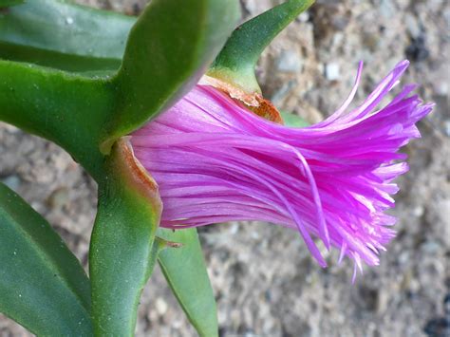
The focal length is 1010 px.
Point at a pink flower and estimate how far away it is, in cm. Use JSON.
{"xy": [285, 166], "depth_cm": 13.3}
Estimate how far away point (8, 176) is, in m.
0.196
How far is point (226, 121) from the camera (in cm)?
13.5
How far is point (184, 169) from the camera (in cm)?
13.5
